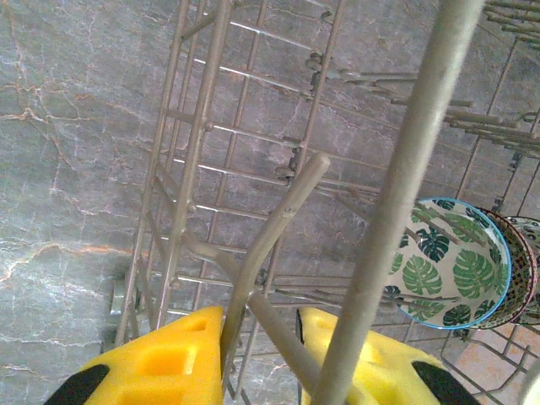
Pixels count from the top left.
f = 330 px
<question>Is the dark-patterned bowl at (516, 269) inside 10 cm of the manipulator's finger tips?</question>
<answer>no</answer>
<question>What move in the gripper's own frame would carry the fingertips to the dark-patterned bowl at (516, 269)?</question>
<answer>right by 21.6 cm, down by 10.6 cm, forward by 16.8 cm</answer>
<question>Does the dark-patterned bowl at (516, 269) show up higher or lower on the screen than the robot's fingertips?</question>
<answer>higher</answer>
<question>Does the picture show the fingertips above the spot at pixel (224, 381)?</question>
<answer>yes</answer>
